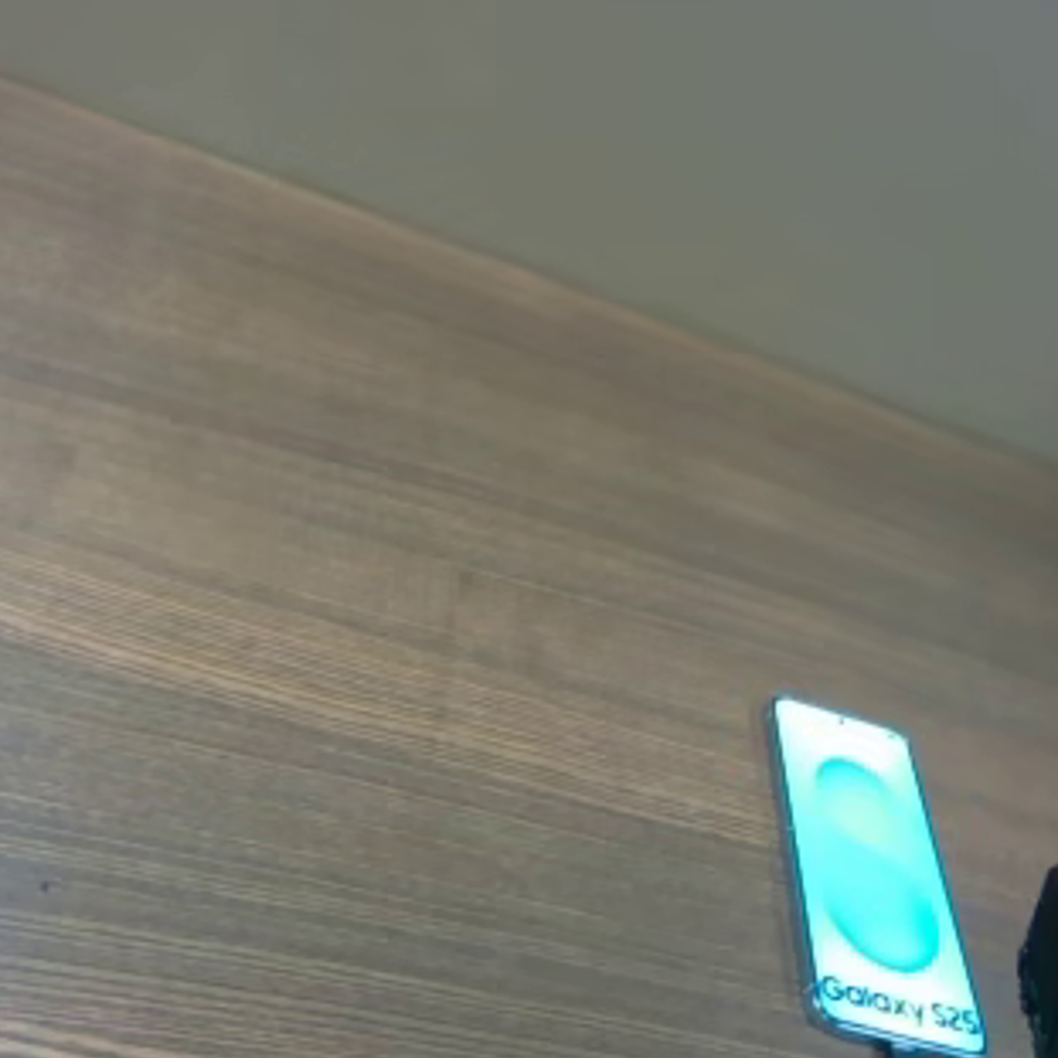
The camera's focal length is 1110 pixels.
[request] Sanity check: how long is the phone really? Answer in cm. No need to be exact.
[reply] about 14 cm
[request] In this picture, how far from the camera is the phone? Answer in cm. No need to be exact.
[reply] about 39 cm
